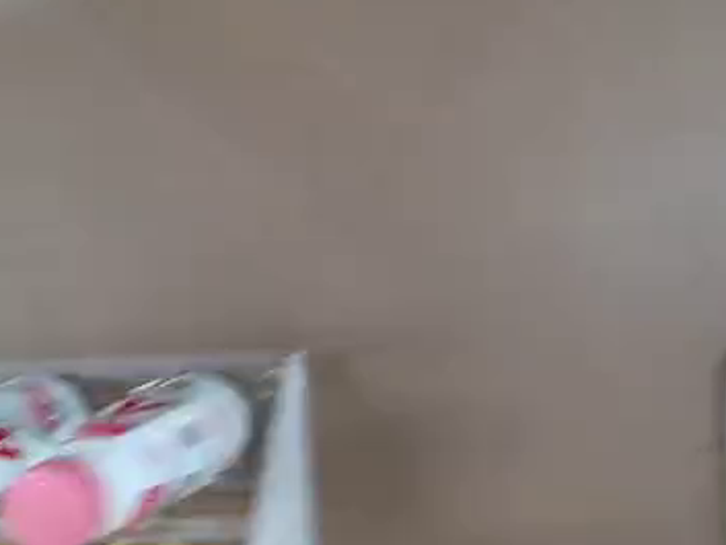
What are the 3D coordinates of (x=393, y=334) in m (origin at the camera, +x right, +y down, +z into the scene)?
(0.020, 0.040, 0.512)

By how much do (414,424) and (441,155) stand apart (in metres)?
0.17

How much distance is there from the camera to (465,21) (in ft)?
1.66

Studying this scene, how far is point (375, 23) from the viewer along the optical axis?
20.22 inches

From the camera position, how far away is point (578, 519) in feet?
1.62

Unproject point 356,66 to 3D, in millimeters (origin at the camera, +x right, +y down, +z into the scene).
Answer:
(-4, -130, 515)

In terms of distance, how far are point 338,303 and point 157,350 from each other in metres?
0.13

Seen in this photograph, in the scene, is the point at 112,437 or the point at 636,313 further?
the point at 636,313

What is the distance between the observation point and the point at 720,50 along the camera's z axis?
48.3 centimetres

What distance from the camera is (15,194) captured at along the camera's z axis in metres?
0.55

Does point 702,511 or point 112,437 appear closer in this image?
point 112,437

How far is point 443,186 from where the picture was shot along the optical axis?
507 mm

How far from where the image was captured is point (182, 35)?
0.53m

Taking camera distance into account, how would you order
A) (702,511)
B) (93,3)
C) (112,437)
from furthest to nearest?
(93,3), (702,511), (112,437)

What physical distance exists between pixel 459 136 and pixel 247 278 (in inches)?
6.46

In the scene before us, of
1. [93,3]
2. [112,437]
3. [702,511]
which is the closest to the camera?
[112,437]

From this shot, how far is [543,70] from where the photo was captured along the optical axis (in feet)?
1.63

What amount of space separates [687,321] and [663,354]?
0.03 metres

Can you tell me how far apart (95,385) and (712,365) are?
40.1cm

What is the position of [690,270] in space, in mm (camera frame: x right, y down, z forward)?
(202, -1, 485)

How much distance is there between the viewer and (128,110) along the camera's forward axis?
1.763 ft

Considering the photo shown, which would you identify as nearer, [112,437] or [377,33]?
[112,437]

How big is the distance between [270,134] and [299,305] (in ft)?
0.37
